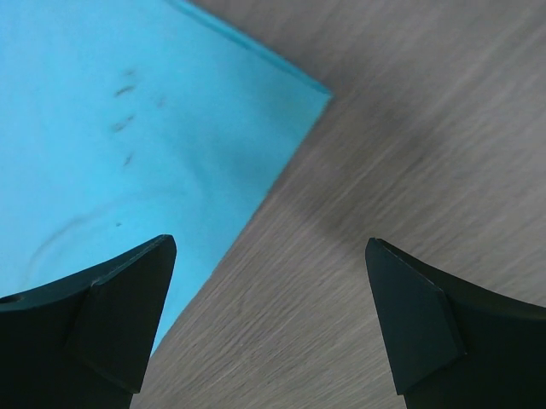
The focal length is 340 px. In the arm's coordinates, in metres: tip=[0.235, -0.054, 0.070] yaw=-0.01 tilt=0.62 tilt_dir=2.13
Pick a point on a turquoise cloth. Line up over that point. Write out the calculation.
Turquoise cloth: pixel (152, 123)
Spot straight below the gripper: (305, 200)
Gap right in the image: about -0.102 m
Gap up in the image: about 0.041 m
Image right, in the arm's axes = (cos(yaw), sin(yaw)) = (cos(-0.01), sin(-0.01)) = (1.000, -0.010)
Image up, in the arm's axes = (-sin(yaw), cos(yaw)) = (0.010, 1.000)
Move = gap right * image right + gap up * image up = -0.102 * (1.000, -0.010) + 0.041 * (0.010, 1.000) = (-0.102, 0.042) m
Goal = tip + move = (0.235, -0.054) + (-0.102, 0.042) = (0.133, -0.012) m
Distance to move = sqrt((-0.102)^2 + 0.042^2) = 0.110 m
Already lined up (within 0.02 m)? 0.110 >= 0.02, so no
